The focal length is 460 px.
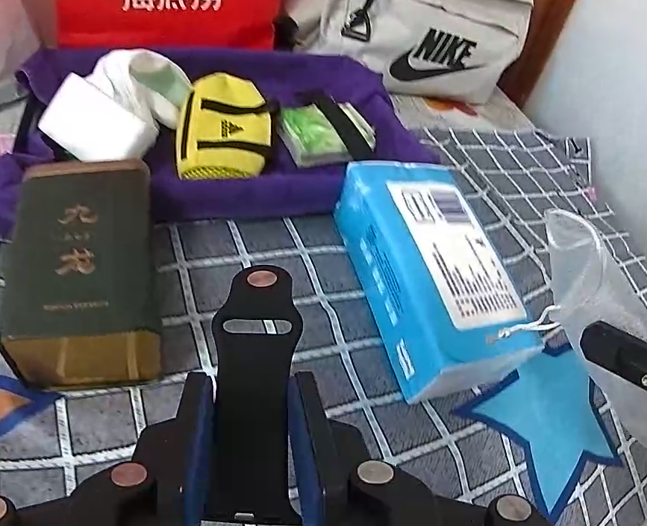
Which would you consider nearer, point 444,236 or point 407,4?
point 444,236

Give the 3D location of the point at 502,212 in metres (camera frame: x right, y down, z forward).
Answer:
(0.176, -0.049, 0.422)

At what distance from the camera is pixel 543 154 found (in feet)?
1.83

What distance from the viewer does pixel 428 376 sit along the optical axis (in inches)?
9.73

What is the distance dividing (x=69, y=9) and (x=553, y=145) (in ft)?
2.00

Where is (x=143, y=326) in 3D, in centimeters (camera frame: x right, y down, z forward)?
(-7.9, 2.8, 19.0)

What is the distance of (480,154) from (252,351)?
1.479ft

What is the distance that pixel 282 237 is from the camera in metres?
0.33

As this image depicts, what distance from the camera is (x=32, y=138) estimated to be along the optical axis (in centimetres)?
28.1

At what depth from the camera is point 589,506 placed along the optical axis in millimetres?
254

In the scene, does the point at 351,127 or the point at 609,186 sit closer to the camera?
the point at 351,127

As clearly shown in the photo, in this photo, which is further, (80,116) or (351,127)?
(351,127)

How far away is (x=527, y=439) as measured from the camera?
0.911 feet

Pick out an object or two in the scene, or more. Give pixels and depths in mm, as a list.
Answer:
- rolled sock [145,72]: 326 mm
- green packet [319,133]: 379 mm
- black strap [257,340]: 130 mm
- white block [96,121]: 285 mm
- yellow pouch [223,133]: 347 mm

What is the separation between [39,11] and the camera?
1.173 feet

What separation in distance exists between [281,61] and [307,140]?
0.444 ft

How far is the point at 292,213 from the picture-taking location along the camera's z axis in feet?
1.10
